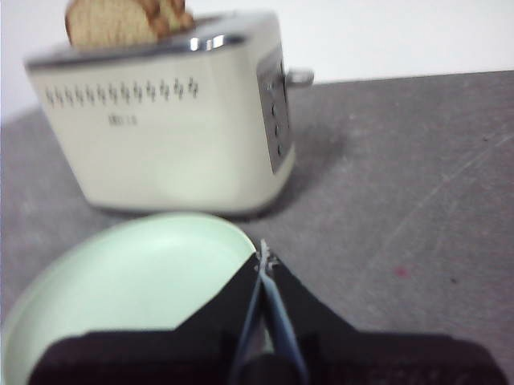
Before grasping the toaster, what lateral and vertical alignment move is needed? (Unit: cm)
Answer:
left by 7.9 and up by 1.2
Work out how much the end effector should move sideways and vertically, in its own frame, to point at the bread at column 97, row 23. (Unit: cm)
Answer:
left by 15.9 and up by 9.7
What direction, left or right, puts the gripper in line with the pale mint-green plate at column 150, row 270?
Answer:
left
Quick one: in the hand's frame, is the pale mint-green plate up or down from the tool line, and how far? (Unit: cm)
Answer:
down by 11.7
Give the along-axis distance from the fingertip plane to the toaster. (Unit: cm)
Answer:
20.5
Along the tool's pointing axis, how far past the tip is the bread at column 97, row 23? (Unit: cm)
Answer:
27.2
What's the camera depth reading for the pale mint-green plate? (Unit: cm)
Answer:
33.5
